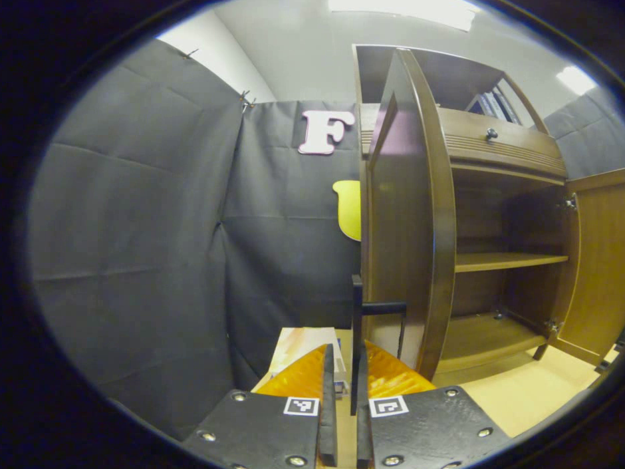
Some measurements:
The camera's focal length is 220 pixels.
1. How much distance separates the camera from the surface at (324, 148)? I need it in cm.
109.2 centimetres
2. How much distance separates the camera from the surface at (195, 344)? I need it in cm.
68.0 centimetres
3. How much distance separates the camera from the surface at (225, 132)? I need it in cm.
100.4 centimetres
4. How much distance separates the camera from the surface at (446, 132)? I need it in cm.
35.8 centimetres
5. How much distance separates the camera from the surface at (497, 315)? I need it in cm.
53.8 centimetres
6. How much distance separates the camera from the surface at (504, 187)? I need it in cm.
45.4 centimetres
